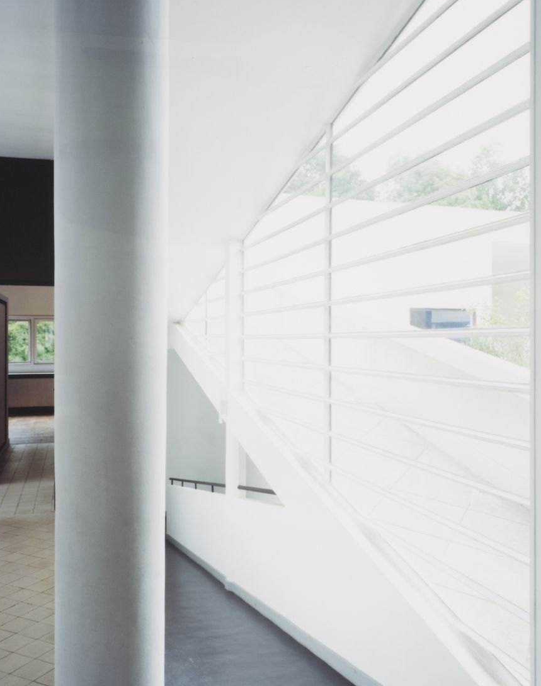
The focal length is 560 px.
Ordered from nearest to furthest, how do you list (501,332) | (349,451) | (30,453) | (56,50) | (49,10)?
(56,50) → (501,332) → (49,10) → (349,451) → (30,453)

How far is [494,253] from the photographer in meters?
2.27

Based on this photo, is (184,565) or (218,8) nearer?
(218,8)

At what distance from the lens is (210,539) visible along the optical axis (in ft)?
16.3

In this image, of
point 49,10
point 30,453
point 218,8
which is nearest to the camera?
point 218,8

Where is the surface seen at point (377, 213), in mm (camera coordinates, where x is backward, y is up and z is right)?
(-3026, 712, 590)

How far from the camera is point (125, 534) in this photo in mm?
1582

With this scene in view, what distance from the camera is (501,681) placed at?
2119mm

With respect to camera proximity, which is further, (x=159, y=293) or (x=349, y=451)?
(x=349, y=451)

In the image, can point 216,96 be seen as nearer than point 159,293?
No

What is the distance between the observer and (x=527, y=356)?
7.29ft

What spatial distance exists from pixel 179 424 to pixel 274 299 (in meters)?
4.65

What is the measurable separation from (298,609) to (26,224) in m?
4.69

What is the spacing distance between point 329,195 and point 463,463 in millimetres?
1923

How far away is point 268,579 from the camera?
3.92 metres

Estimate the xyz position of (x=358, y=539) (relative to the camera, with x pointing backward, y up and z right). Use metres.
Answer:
(-2.97, -1.04, 0.47)

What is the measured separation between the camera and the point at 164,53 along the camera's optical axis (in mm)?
1609

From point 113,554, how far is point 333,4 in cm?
248

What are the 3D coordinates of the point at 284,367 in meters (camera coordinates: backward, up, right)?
(-6.56, -0.28, 0.17)

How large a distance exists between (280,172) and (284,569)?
270cm

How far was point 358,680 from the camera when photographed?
2889mm

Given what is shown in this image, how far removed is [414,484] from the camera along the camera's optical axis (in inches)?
165

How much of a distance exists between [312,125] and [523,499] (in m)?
2.49
